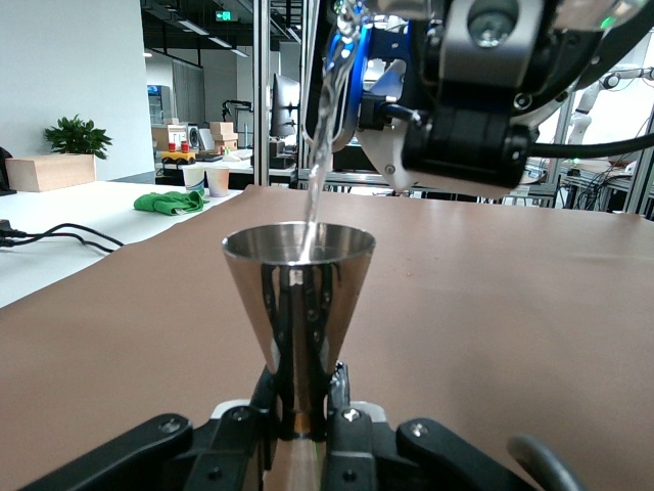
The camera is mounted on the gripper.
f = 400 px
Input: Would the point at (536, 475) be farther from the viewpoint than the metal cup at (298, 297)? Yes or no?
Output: yes
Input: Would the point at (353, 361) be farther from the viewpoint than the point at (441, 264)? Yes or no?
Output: no
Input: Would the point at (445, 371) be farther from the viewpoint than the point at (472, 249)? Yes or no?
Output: no
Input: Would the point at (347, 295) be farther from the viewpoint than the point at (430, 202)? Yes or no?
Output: no
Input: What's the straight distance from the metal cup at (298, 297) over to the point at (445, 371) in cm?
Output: around 31.6 centimetres
